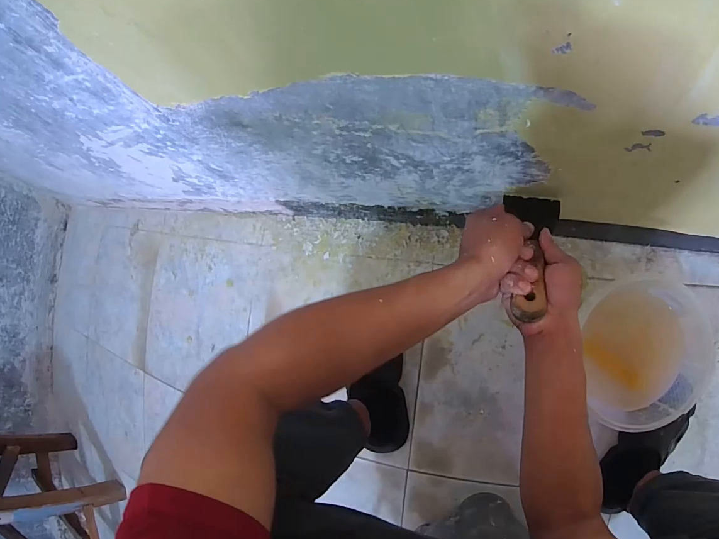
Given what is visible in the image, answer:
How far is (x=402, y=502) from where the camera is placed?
0.643 m

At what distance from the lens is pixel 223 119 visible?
398 mm

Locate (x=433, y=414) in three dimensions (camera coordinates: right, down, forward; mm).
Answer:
(123, 262, 648)

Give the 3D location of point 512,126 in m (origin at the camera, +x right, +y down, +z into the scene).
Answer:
(0.133, -0.128, 0.308)

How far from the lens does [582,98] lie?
0.234 meters

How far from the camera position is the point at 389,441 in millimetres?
660

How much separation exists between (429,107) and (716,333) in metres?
0.639

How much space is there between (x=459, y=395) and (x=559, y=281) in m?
0.362

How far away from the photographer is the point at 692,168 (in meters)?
0.267

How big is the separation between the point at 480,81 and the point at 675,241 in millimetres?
506

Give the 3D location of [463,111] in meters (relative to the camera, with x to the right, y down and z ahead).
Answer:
(0.085, -0.136, 0.303)

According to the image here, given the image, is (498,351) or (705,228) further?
(498,351)

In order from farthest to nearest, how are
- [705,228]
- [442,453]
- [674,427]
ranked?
[442,453], [674,427], [705,228]

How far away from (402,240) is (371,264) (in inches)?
2.93

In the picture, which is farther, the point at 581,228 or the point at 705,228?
the point at 581,228

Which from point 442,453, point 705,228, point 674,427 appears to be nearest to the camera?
point 705,228

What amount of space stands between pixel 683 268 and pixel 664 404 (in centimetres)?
26.3

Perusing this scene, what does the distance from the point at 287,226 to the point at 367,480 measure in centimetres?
54.1

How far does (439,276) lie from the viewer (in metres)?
0.347

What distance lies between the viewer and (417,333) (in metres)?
0.333

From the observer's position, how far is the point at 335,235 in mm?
773

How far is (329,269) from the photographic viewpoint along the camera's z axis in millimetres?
765
